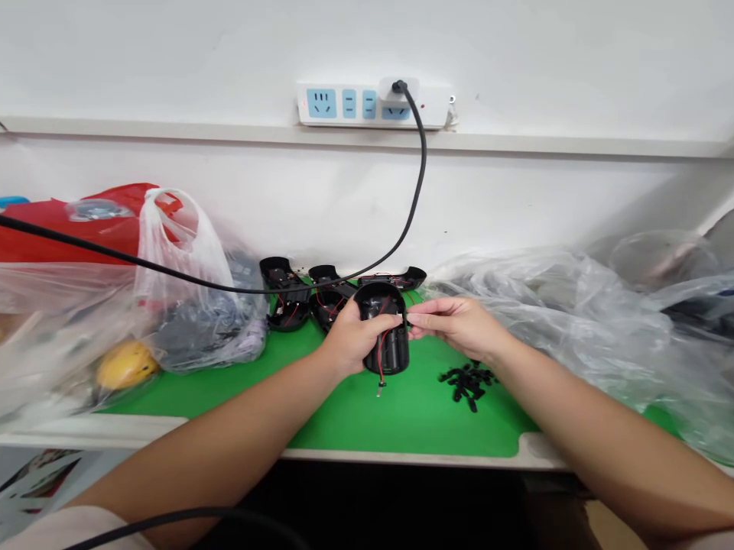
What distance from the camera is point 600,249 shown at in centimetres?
45.3

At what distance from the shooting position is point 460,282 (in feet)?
1.534

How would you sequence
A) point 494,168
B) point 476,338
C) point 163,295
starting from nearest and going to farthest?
point 476,338, point 163,295, point 494,168

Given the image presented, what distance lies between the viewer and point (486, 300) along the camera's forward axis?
0.344m

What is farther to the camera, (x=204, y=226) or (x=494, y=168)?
(x=494, y=168)

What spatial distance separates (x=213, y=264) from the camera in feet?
0.955

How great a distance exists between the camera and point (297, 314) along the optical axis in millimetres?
419

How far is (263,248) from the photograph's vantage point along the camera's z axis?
0.515m

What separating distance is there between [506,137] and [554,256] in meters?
0.264

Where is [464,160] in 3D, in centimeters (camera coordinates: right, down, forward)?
(14.7, -22.9, 35.9)

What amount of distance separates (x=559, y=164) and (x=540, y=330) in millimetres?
329

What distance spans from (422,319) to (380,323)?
0.178 ft

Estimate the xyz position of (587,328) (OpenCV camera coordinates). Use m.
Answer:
(0.248, 0.080, 0.261)

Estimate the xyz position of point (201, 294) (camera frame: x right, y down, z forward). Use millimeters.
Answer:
(-199, 31, 299)

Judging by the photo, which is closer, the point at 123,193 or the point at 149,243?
the point at 149,243

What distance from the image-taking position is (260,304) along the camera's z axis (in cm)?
38.6

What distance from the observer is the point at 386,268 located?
0.528m

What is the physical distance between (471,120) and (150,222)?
426 mm

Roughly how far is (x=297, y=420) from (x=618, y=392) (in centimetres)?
34.1

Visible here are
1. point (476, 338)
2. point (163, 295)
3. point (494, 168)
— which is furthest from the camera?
point (494, 168)

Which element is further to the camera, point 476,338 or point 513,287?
point 513,287

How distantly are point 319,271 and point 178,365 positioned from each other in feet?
0.916

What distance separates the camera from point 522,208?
16.26 inches
